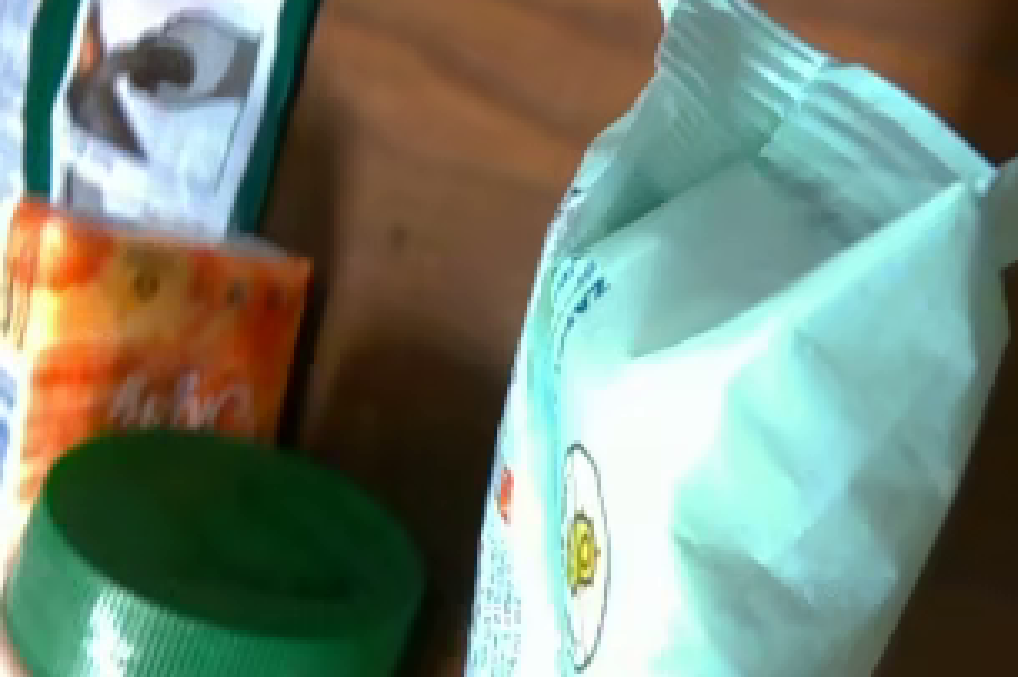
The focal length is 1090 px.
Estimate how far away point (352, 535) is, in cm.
19.8
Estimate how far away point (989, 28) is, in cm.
14.5
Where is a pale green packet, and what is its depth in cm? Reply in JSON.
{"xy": [849, 295], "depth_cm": 6.8}
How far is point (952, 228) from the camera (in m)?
0.068
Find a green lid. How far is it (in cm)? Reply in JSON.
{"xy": [218, 575], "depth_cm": 17.4}
